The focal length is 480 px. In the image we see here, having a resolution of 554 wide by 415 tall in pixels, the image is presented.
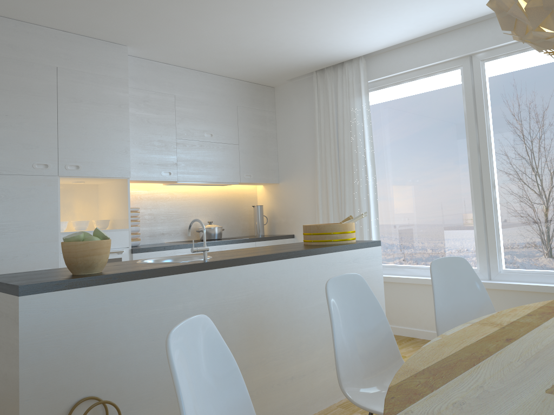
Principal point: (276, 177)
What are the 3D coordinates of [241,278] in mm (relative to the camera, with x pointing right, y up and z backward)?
(-185, -526, -2498)

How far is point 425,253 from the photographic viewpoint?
4408mm

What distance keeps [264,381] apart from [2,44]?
2944 millimetres

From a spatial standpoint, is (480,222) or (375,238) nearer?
(480,222)

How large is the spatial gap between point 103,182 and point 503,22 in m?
3.58

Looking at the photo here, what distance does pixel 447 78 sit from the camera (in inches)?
169

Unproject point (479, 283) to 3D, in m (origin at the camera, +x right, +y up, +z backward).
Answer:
(1.06, -0.56, -2.52)

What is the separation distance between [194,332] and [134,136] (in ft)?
11.1

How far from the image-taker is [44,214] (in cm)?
355

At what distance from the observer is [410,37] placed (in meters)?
4.30

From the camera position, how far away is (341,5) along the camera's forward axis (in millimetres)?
3562

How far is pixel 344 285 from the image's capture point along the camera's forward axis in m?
1.98

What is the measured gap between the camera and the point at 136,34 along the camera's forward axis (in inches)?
154

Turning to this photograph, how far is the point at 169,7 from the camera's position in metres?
3.47

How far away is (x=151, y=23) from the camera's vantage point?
372 cm

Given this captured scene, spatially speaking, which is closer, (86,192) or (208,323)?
(208,323)

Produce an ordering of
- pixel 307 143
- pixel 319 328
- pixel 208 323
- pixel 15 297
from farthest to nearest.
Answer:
pixel 307 143 → pixel 319 328 → pixel 15 297 → pixel 208 323

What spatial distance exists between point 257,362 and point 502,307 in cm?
231

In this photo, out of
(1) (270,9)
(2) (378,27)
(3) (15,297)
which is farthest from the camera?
(2) (378,27)

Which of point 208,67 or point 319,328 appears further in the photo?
point 208,67

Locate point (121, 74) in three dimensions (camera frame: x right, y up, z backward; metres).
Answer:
(-1.33, 0.88, -4.10)

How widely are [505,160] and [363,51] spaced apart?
5.38ft

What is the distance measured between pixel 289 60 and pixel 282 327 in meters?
2.89
